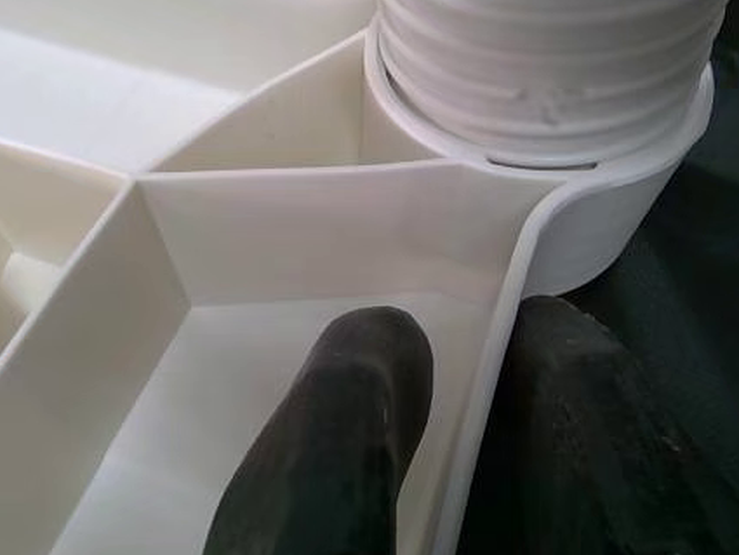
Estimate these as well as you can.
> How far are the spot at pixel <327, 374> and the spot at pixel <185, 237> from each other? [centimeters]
around 5.9 centimeters
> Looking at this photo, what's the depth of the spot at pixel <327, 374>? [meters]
around 0.073 meters
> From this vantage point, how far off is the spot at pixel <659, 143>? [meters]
around 0.099 meters
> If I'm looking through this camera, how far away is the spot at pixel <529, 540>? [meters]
around 0.076 meters
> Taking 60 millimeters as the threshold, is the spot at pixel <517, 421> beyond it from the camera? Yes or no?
yes
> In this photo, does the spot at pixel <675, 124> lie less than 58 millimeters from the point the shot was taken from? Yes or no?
no
